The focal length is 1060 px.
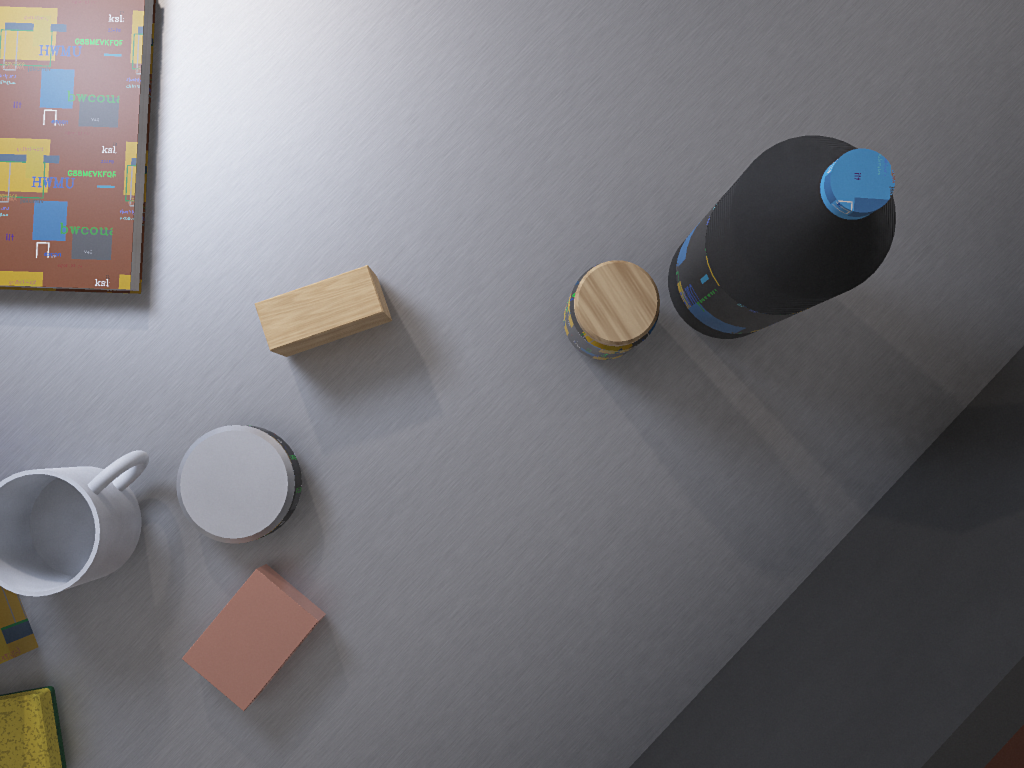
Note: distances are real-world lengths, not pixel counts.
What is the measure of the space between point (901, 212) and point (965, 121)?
3.39 inches

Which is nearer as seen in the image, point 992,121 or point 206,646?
point 206,646

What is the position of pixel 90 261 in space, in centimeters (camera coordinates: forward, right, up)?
(77.6, -30.9, 9.0)

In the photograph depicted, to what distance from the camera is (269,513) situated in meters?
0.76

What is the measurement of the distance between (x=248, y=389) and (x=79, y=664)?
23.8cm

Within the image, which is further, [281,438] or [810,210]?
[281,438]

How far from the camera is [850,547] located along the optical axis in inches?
29.97

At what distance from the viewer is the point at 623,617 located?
78.6cm

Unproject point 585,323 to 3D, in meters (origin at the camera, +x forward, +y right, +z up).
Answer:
(0.690, 0.048, 0.039)

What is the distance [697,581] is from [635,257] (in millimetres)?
247

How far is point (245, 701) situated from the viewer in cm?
75.2

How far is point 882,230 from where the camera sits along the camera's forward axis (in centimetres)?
54.1

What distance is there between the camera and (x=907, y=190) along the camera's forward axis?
2.635 feet

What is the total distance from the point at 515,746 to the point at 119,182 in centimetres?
50.8

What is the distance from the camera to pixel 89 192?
0.78m

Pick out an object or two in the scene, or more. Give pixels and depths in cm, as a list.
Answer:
- bottle (785,237): 53.8 cm
- jar (611,310): 69.0 cm

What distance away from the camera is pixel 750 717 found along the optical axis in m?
0.67

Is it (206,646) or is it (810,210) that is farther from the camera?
(206,646)
